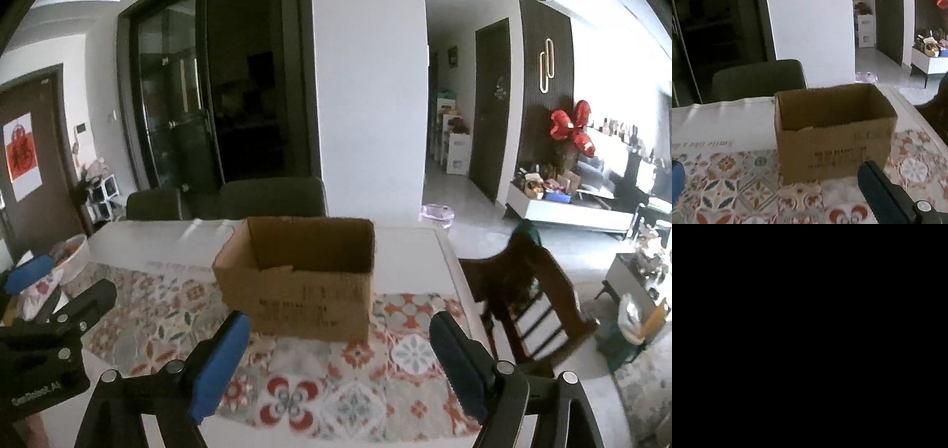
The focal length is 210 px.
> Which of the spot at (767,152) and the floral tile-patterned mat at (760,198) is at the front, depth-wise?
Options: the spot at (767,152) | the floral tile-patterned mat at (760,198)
the floral tile-patterned mat at (760,198)
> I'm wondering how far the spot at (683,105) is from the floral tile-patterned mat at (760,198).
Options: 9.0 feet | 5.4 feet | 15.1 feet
5.4 feet
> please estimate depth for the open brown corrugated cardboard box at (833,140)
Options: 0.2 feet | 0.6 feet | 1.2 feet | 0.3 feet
1.2 feet
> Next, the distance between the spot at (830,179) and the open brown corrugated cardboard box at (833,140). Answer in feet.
0.4 feet.
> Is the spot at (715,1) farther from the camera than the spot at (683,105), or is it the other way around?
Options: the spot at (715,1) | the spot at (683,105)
the spot at (683,105)
